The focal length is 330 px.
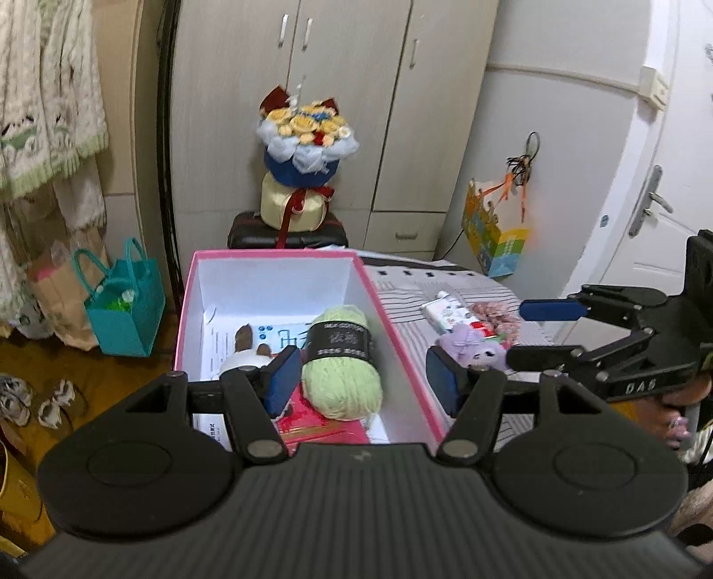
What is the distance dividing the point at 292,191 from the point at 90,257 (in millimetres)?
726

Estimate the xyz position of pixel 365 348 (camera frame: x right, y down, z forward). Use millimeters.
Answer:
(5, 76, 338)

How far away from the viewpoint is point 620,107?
0.551 metres

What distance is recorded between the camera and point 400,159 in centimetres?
115.2

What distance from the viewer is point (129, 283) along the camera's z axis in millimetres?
885

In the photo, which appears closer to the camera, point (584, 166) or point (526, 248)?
point (584, 166)

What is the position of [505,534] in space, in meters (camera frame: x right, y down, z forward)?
(0.022, 0.040, 0.036)

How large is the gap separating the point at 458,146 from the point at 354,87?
48.0cm

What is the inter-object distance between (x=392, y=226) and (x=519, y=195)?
0.537m

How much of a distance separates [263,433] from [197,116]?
1.037 metres

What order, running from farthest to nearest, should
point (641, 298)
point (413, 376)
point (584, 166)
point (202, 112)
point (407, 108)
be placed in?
point (407, 108)
point (202, 112)
point (584, 166)
point (413, 376)
point (641, 298)

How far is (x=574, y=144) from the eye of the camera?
2.398 ft

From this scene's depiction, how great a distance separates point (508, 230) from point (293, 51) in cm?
82.4

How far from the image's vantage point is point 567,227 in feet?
2.562

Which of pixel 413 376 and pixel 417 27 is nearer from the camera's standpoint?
pixel 413 376

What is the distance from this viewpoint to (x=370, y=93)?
3.190ft

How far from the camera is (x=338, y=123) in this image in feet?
2.651

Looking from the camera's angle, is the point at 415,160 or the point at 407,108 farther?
the point at 415,160

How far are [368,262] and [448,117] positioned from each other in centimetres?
78.5

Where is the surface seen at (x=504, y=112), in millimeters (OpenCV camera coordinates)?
(518, -585, 1012)

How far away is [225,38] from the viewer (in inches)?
28.43

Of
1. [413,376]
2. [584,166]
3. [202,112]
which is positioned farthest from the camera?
[202,112]

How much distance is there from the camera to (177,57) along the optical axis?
70.0 cm
